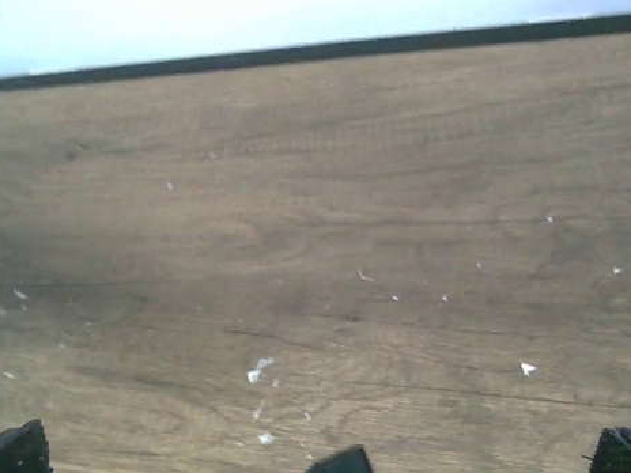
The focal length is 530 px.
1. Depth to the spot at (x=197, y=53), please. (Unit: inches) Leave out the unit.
22.4
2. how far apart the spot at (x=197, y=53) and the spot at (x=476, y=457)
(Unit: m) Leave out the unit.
0.472
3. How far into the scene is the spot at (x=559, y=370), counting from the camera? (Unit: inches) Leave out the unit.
12.2
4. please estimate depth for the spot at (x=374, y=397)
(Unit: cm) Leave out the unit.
33.2
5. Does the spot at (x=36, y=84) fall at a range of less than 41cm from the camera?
no
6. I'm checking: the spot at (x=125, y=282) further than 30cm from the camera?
yes
